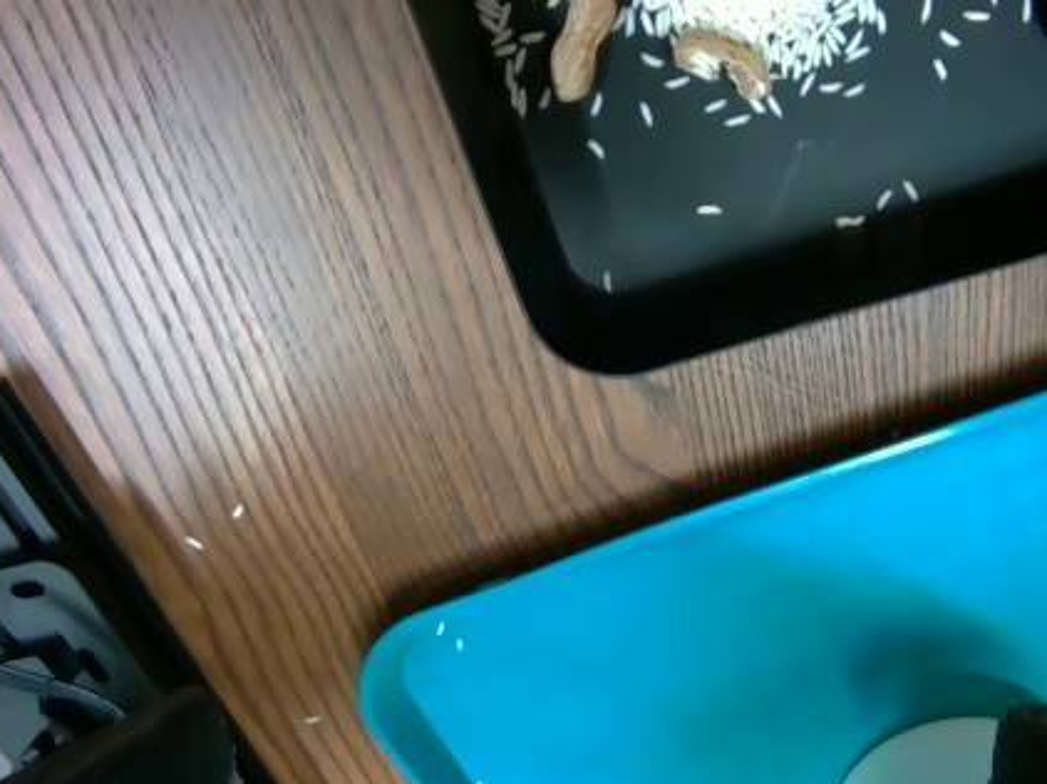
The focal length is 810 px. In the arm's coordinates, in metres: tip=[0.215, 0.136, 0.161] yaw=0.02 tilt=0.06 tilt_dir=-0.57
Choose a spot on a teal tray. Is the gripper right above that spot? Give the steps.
Teal tray: at (614, 705)
Where the gripper would land: (585, 309)
Offset right in the picture ≈ 0.011 m
Offset up in the picture ≈ -0.172 m
Picture right, in the arm's axes = (cos(yaw), sin(yaw)) = (cos(0.02), sin(0.02)) = (1.000, 0.020)
Picture up, in the arm's axes = (-sin(yaw), cos(yaw)) = (-0.020, 1.000)
Move = offset right × picture right + offset up × picture up = 0.011 × (1.000, 0.020) + (-0.172) × (-0.020, 1.000) = (0.014, -0.172) m
Goal = tip + move = (0.215, 0.136) + (0.014, -0.172) = (0.229, -0.036) m
Length of the move = √(0.014² + (-0.172)²) = 0.173 m
Lined up (within 0.02 m)? 0.173 ≥ 0.02, so no
